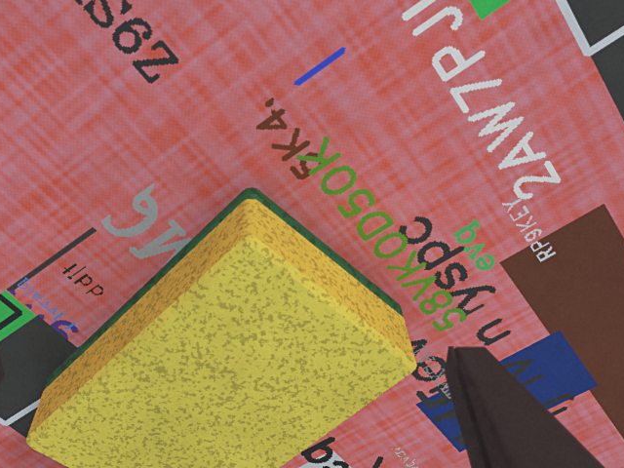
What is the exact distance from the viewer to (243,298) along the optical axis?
198 millimetres

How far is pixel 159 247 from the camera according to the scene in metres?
0.223

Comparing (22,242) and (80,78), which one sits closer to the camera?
(80,78)

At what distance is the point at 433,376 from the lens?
10.31 inches

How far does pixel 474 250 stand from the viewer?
0.761ft

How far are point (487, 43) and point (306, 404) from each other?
12.1 centimetres

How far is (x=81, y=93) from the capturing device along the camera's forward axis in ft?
0.636

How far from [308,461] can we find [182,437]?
75 millimetres

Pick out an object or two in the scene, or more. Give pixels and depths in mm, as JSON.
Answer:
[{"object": "sponge", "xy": [227, 354], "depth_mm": 208}]

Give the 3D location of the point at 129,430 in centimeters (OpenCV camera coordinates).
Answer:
(-5.9, 6.4, 22.3)

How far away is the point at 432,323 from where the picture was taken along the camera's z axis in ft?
0.813

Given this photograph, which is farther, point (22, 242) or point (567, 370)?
point (567, 370)

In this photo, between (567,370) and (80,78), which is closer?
(80,78)

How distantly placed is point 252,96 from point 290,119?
13 mm

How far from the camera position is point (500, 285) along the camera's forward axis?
9.47 inches

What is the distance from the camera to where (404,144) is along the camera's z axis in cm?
21.0

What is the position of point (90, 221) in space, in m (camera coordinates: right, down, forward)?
(-0.070, -0.004, 0.217)

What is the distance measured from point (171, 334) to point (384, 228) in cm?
7.5
